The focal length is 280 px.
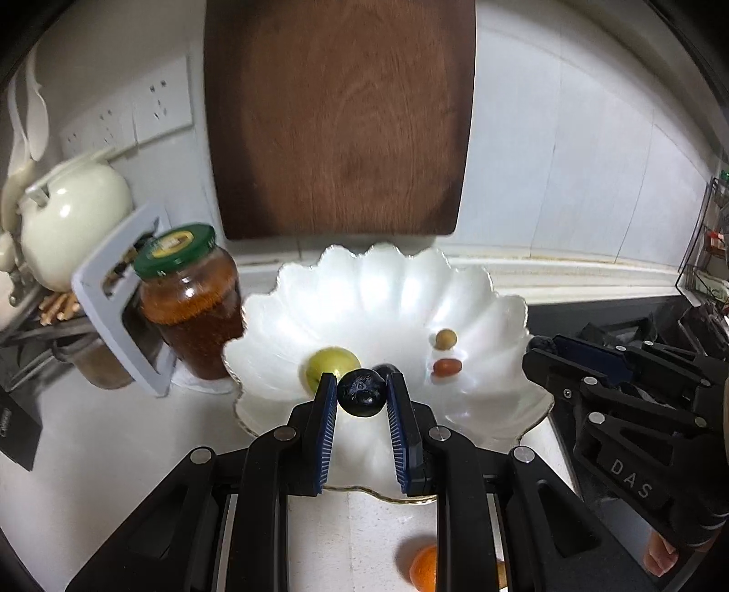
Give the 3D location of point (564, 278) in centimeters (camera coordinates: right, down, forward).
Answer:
(34.9, -5.3, 38.9)

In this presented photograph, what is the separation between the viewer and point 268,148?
0.765ft

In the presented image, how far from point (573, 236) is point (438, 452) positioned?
0.462m

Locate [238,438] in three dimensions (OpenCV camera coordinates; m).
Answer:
(-0.113, 0.119, 0.221)

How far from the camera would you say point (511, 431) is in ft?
0.575

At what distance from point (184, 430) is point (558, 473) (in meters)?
0.365

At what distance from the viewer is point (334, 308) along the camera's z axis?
320 millimetres

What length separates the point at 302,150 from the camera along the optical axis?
23.9cm

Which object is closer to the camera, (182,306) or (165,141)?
(182,306)

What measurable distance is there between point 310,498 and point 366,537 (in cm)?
5.5

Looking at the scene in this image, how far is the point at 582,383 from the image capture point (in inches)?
3.65

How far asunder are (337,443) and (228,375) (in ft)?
0.447

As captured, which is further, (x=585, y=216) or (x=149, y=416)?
(x=585, y=216)

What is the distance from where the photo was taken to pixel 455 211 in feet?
0.945

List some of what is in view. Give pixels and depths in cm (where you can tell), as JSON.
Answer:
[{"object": "smooth dark plum", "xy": [361, 399], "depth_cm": 11.2}, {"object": "small red fruit", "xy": [447, 367], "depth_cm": 26.0}, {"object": "orange fruit", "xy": [424, 569]}, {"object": "white worktop", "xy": [91, 456]}, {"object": "scalloped white bowl", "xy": [474, 292], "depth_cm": 30.5}]

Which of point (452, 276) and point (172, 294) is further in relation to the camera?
point (452, 276)

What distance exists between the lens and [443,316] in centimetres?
32.2

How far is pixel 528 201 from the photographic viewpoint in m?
0.314
